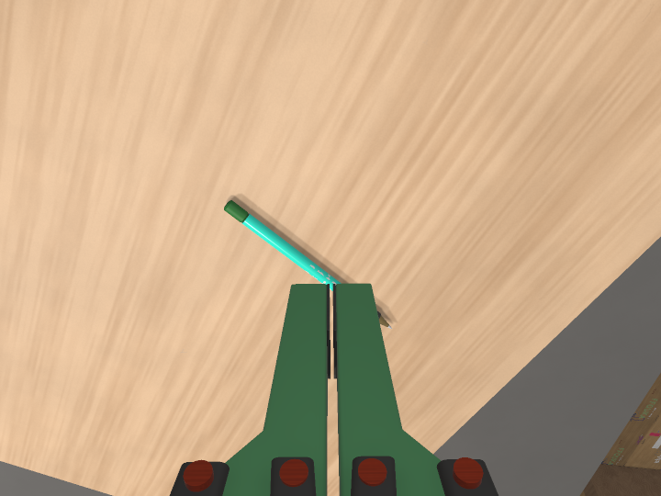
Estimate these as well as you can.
Comparing how far the point at (95, 353) and the point at (77, 80) are from the camera, the nearer is the point at (77, 80).
Seen from the camera, the pen near (285, 247) lies at a depth of 27.3 cm.
The camera is separated from the point at (554, 388) by 33.1 cm.
How much farther the point at (59, 317) is than the point at (144, 225) from the camera: 4.2 cm.
The camera sees the point at (410, 17) at a depth of 21.2 cm.
